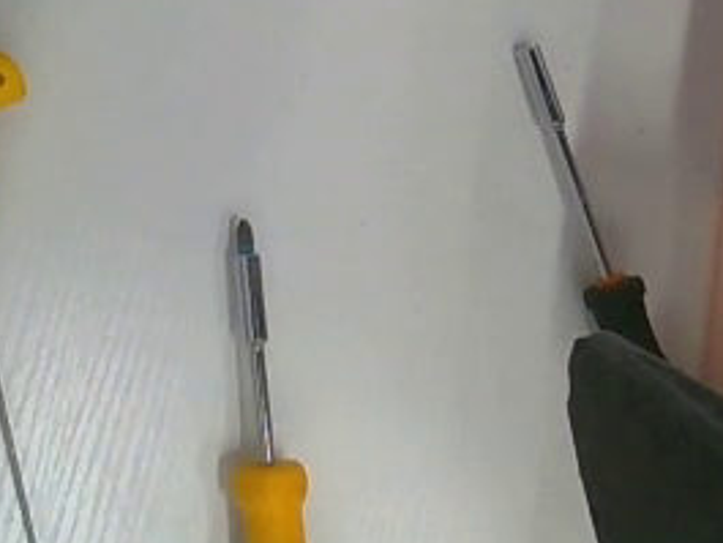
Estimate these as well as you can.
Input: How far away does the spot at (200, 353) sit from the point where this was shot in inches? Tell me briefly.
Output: Roughly 15.0 inches from the viewpoint.
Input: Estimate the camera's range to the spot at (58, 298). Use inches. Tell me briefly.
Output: 14.1 inches.
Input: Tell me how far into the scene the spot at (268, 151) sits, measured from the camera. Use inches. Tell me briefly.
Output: Its depth is about 15.4 inches.
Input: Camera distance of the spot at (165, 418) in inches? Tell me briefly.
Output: 14.8 inches.
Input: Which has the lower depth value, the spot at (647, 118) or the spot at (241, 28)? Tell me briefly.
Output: The closer one is the spot at (241, 28).
